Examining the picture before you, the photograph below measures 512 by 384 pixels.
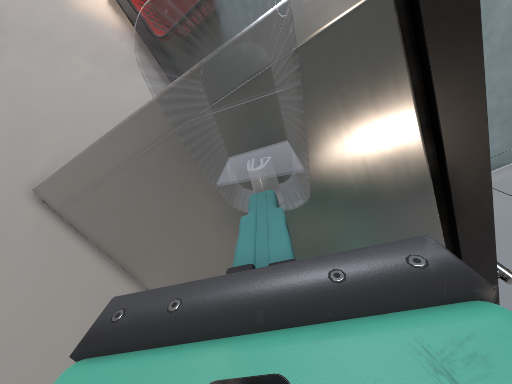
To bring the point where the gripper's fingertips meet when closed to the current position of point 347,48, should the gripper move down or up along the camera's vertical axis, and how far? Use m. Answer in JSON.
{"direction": "up", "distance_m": 0.142}

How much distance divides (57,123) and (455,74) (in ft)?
1.82

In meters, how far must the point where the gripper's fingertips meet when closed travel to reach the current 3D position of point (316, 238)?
0.16

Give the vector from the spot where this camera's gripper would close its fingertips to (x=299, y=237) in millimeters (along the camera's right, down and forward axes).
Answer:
(56, 57, 127)

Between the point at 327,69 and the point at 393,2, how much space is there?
0.227ft

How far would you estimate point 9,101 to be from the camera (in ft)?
0.94

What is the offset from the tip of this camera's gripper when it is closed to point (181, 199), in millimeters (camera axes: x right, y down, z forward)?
(-105, 2, 103)

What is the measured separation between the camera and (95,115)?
1.358ft

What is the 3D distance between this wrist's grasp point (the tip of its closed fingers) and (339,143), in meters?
0.13

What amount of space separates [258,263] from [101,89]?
600 millimetres

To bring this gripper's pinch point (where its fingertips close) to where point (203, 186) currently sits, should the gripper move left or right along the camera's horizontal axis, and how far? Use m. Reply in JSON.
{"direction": "left", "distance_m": 0.074}

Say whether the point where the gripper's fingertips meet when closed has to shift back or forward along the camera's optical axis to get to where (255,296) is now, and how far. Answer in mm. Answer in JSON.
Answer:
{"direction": "back", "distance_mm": 96}

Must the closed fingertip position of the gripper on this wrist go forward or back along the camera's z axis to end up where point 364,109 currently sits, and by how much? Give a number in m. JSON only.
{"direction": "forward", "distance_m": 0.052}

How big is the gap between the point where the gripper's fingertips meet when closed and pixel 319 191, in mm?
120

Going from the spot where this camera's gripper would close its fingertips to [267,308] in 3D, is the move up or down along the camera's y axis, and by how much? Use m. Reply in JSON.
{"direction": "down", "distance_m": 0.023}

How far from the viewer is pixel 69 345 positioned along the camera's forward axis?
0.743 ft

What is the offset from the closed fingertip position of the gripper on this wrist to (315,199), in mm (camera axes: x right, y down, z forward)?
(70, 1, 100)

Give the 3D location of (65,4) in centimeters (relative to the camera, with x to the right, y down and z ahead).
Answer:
(-48.1, -47.3, 49.0)

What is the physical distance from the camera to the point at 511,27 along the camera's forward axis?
0.85 m

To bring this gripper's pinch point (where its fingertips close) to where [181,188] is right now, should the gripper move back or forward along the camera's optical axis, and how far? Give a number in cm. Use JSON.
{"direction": "forward", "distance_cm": 9.6}
